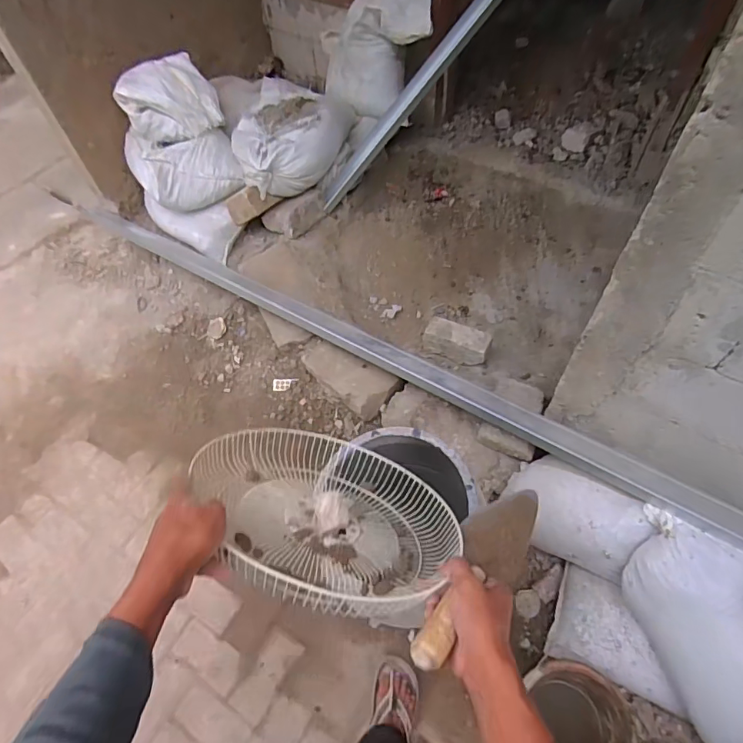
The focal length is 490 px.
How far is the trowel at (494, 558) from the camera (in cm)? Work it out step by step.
Edges: (515, 494), (437, 669)
True size ≈ 23.1 cm
Size in the image = √((515 − 437)² + (669 − 494)²) = 192 px
Depth = focal length × true size / size in the image = 490 × 23.1 / 192 = 59.0 cm
